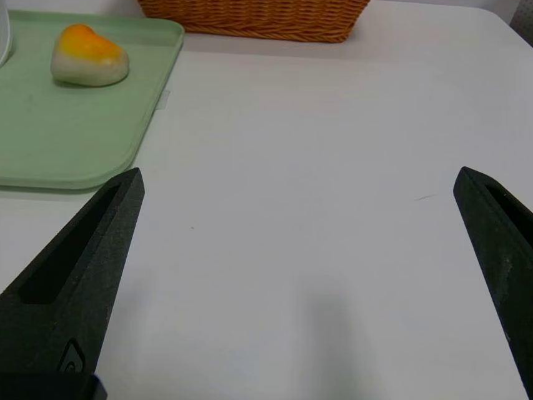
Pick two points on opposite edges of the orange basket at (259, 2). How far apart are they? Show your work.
Actual span ~ 23.6 cm
Edges: (140, 6), (365, 6)
Apparent span = 365 - 140 = 225 px
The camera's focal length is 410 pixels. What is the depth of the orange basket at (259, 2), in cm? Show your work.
Depth = focal length * actual span / apparent span = 410 * 23.6 / 225 = 43.0 cm
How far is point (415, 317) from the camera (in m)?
0.204
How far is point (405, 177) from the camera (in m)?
0.285
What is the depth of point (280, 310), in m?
0.203
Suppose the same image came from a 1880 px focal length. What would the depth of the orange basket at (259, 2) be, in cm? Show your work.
Depth = focal length * actual span / apparent span = 1880 * 23.6 / 225 = 197.2 cm
